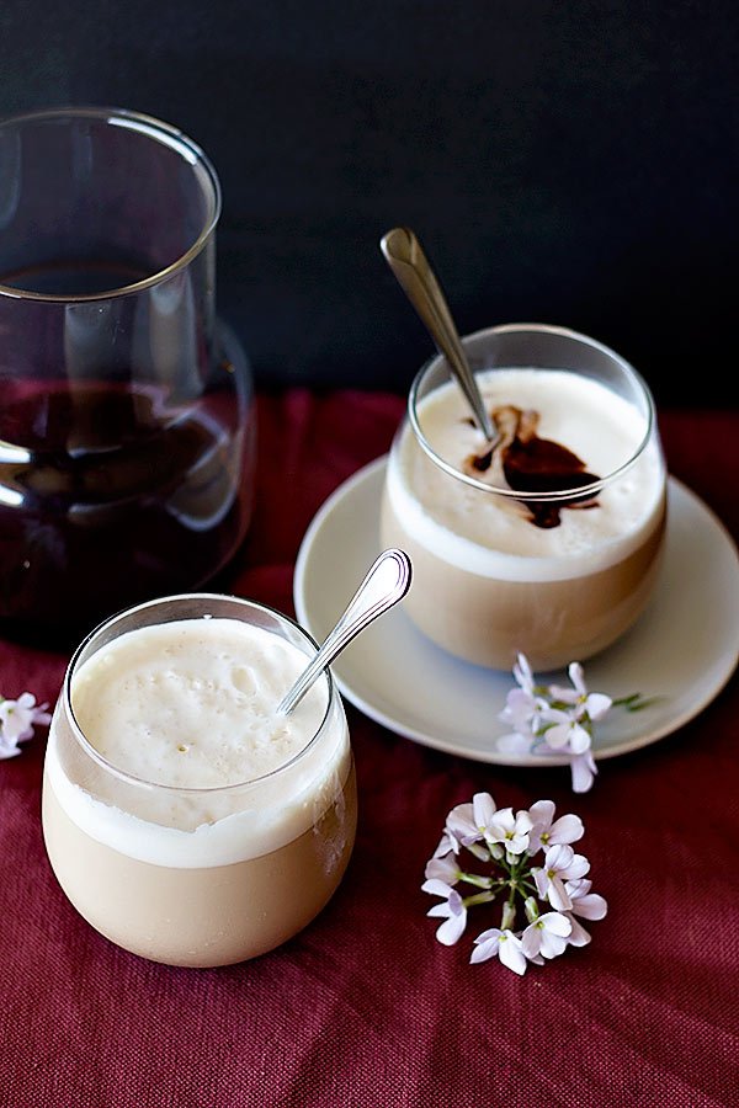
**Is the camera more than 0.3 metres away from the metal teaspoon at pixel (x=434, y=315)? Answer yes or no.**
Yes.

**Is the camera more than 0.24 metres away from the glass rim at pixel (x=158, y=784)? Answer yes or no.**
Yes.

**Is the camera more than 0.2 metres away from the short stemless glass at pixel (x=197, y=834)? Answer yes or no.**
Yes.

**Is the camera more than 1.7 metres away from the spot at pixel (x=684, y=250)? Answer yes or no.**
No.

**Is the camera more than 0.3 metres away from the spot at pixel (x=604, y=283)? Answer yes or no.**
Yes.

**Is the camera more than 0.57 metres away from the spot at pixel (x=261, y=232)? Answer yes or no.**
Yes.

